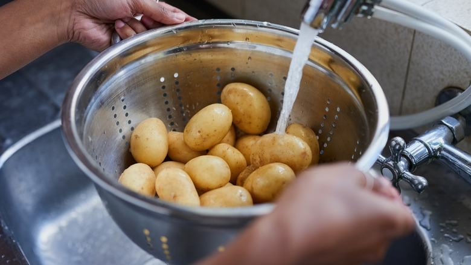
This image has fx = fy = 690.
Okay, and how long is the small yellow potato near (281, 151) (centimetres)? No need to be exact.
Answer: 6 centimeters
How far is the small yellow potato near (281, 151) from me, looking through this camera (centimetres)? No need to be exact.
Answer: 69 centimeters
